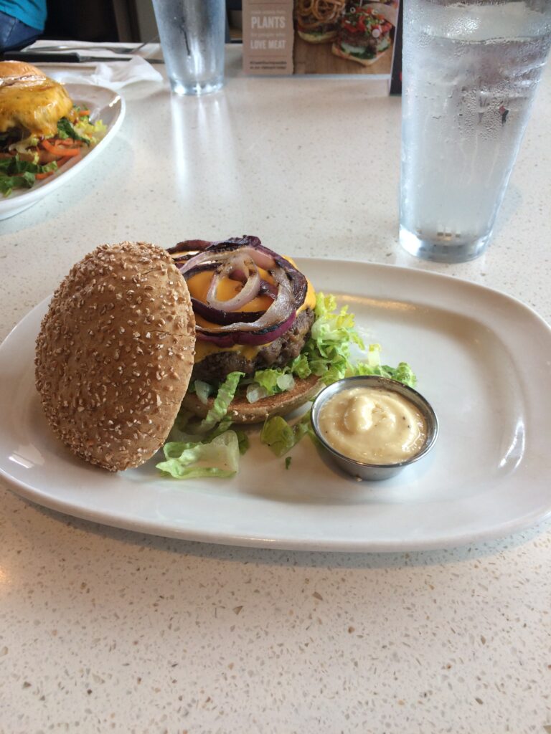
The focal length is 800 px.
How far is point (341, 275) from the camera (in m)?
0.505
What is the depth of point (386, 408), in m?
0.406
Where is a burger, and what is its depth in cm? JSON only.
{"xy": [172, 344], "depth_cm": 37.4}
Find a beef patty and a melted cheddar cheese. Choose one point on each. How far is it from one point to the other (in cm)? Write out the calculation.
Beef patty: at (264, 355), depth: about 43.1 cm
Melted cheddar cheese: at (228, 293), depth: about 43.1 cm
Offset in the image plane: about 3.9 cm
Depth offset = 43.1 - 43.1 = 0.0 cm
Distance = sqrt(offset in the image plane^2 + depth offset^2) = sqrt(3.9^2 + 0.0^2) = 3.9 cm
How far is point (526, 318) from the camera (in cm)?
45.3
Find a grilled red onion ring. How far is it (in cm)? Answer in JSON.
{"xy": [248, 274], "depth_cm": 44.0}
